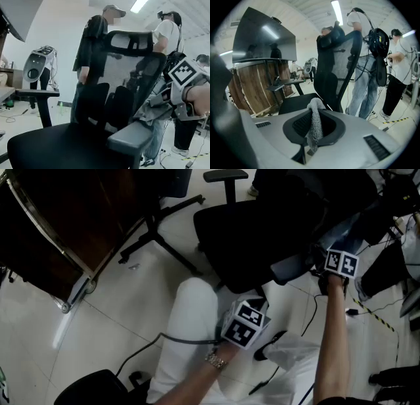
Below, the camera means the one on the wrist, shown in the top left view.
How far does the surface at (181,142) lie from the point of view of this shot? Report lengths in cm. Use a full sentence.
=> In camera coordinates, the surface at (181,142) has a depth of 113.7 cm.
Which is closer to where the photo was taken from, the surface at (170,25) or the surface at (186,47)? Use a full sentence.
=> When the surface at (170,25) and the surface at (186,47) are compared by distance to the camera, the closer is the surface at (170,25).
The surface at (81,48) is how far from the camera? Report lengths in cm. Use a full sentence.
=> The distance between the lens and the surface at (81,48) is 106.1 cm.
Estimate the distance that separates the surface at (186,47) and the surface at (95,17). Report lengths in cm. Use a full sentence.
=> Measured in 3D, the distance from the surface at (186,47) to the surface at (95,17) is 401.4 cm.
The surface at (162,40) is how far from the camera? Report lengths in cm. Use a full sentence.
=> From the lens, the surface at (162,40) is about 91.0 cm away.
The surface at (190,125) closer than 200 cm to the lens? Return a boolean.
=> True
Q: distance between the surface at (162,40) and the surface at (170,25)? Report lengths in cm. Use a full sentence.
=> Taking depth into account, the surface at (162,40) and the surface at (170,25) are 21.9 cm apart.
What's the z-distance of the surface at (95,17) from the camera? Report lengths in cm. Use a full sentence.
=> Seen from the camera, the surface at (95,17) lies at a depth of 102.9 cm.
